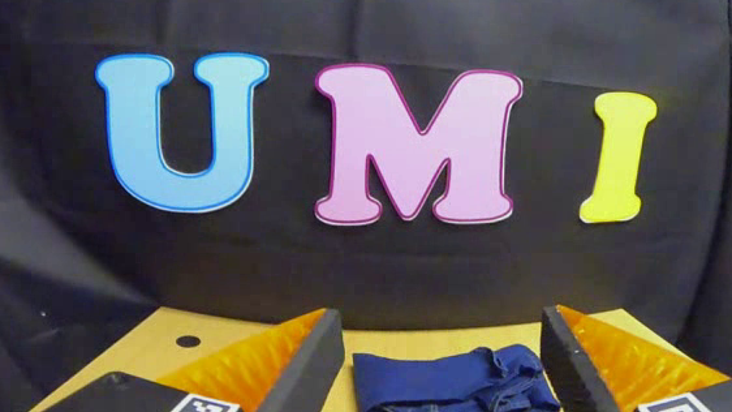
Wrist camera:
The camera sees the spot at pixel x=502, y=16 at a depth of 630 mm.
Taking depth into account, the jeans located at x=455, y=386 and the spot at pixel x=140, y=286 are 696 mm apart.
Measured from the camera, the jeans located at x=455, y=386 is 671 mm away.
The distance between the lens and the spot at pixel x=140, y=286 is 848 mm.
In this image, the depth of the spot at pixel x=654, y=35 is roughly 633 mm.
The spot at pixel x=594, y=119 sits 689 mm from the camera.
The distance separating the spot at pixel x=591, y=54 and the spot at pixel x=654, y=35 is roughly 175 mm.
